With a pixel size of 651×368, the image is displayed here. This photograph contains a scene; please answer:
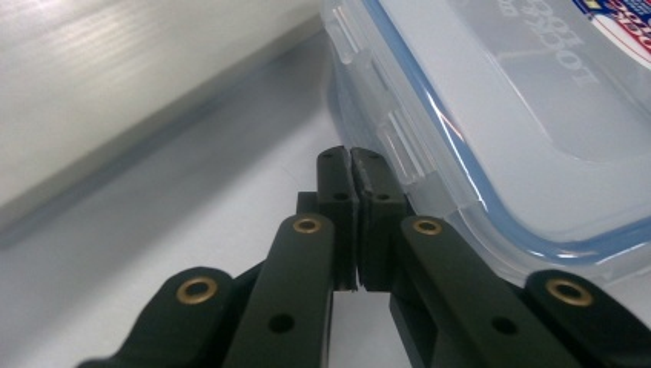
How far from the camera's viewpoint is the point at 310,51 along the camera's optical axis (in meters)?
0.18

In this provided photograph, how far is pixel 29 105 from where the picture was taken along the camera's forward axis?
0.410 ft

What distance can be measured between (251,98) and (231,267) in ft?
0.27

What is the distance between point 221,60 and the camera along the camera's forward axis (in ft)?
0.49

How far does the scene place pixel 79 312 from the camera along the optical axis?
10.8cm

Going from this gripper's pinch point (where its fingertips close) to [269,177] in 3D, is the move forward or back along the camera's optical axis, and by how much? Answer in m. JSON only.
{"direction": "forward", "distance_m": 0.030}

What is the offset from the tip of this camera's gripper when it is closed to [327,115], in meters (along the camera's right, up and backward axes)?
(-0.009, 0.035, -0.050)

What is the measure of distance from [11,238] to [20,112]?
1.82 inches

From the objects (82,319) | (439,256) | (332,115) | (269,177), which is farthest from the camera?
(332,115)

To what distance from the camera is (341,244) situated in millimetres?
86

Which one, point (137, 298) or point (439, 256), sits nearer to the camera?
point (439, 256)

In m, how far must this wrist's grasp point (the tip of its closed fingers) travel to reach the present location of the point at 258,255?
0.04

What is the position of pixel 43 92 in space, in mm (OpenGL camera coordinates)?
(-110, 36, -128)

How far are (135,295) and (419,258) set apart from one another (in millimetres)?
98

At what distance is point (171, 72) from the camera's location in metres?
0.14

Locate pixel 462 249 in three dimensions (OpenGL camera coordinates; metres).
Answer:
(0.029, -0.014, -0.070)

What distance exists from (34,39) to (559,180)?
247mm

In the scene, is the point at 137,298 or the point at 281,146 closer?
the point at 137,298

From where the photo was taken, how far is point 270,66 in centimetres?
17.2

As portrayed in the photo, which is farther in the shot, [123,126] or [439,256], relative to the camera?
[123,126]

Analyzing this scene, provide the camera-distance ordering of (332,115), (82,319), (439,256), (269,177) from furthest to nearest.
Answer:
(332,115)
(269,177)
(82,319)
(439,256)

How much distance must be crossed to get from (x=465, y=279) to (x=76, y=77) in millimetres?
159

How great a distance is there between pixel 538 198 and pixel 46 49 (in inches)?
8.86

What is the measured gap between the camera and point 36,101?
0.13 metres

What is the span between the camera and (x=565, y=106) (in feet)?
0.61

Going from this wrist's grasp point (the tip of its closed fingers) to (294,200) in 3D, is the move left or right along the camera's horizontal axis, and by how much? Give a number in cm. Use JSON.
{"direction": "left", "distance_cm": 2.3}

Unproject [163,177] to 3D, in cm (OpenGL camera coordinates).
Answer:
(-6.5, 0.3, -13.4)
